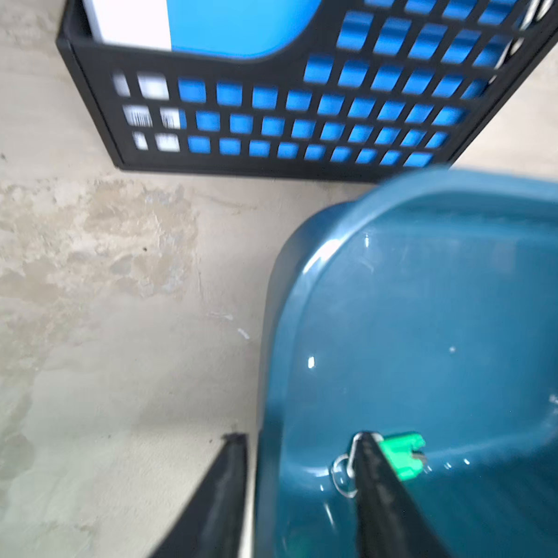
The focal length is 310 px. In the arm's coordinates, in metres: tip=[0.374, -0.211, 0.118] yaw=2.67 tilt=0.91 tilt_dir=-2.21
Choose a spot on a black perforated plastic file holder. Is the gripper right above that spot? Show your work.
Black perforated plastic file holder: pixel (374, 99)
Where the gripper would land: (269, 436)
Offset right in the picture ≈ 0.050 m
Offset up in the picture ≈ 0.175 m
Picture right, in the arm's axes = (cos(yaw), sin(yaw)) = (cos(2.67), sin(2.67)) = (-0.891, 0.454)
Picture up, in the arm's axes = (-sin(yaw), cos(yaw)) = (-0.454, -0.891)
Move = offset right * picture right + offset up * picture up = 0.050 * (-0.891, 0.454) + 0.175 * (-0.454, -0.891) = (-0.124, -0.133) m
Target = tip + move = (0.374, -0.211) + (-0.124, -0.133) = (0.250, -0.344) m
Distance to move = sqrt((-0.124)^2 + (-0.133)^2) = 0.182 m
Lined up (within 0.02 m)? 0.182 >= 0.02, so no
